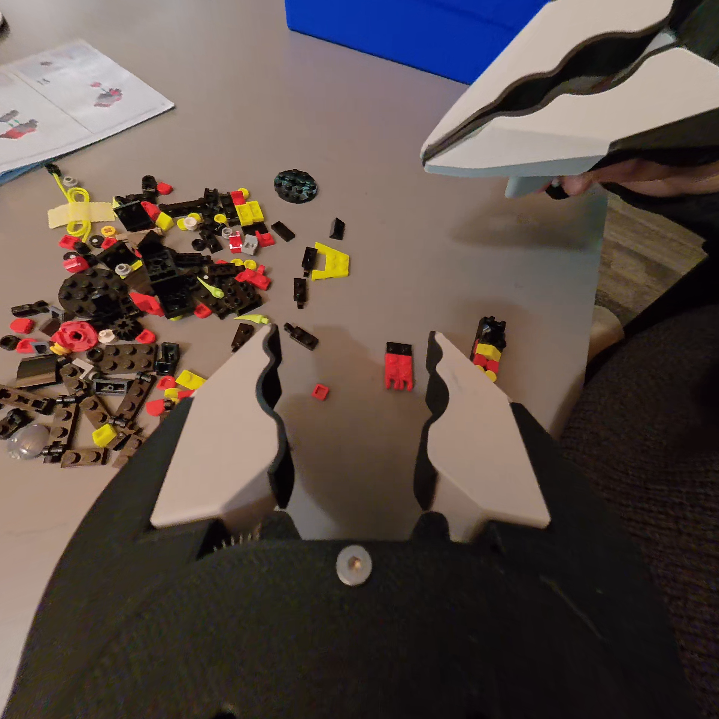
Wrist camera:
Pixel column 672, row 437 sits 15.7 cm from the camera.
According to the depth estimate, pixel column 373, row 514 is 15.6 cm from the camera.
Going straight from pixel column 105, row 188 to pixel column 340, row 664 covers 28.1 cm.
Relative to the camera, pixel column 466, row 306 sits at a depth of 21.8 cm.
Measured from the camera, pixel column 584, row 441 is 16.7 cm away.
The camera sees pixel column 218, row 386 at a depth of 9.6 cm.
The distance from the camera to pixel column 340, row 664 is 4.0 cm.
